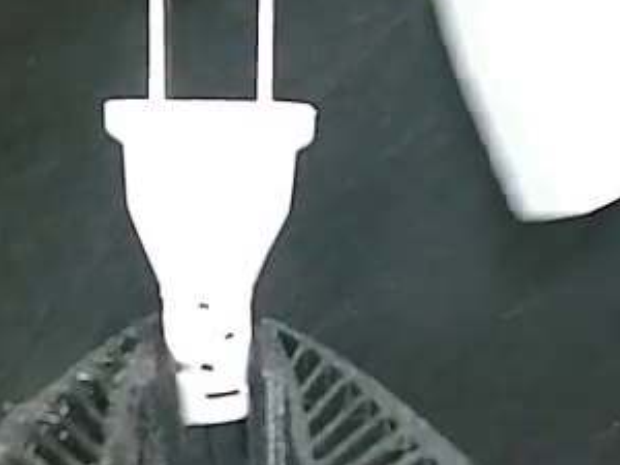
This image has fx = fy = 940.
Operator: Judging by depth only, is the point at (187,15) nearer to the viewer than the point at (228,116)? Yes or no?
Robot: no
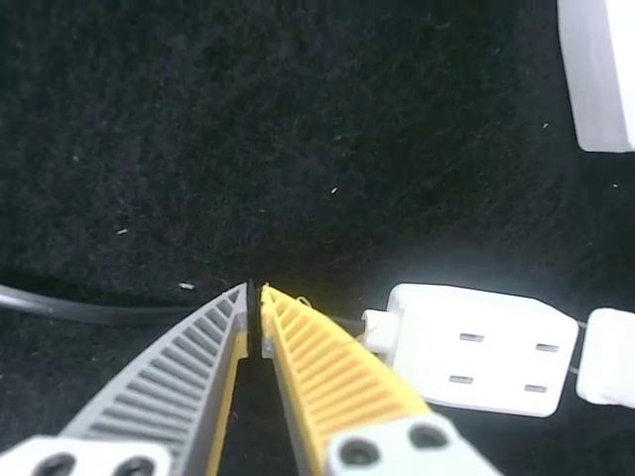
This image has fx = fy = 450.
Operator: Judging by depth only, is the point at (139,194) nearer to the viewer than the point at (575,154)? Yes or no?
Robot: yes
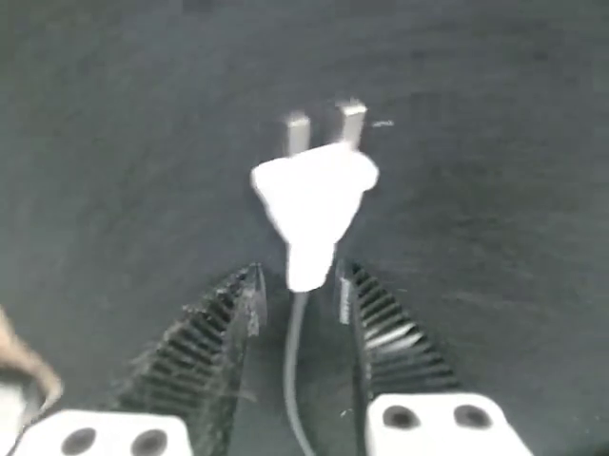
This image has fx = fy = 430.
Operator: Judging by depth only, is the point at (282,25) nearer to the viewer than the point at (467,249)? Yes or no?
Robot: yes
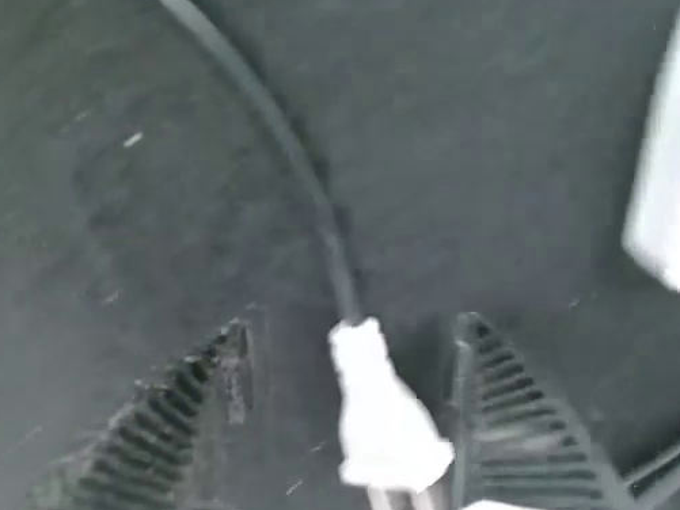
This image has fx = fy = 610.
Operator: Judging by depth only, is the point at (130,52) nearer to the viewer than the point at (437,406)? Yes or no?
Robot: yes
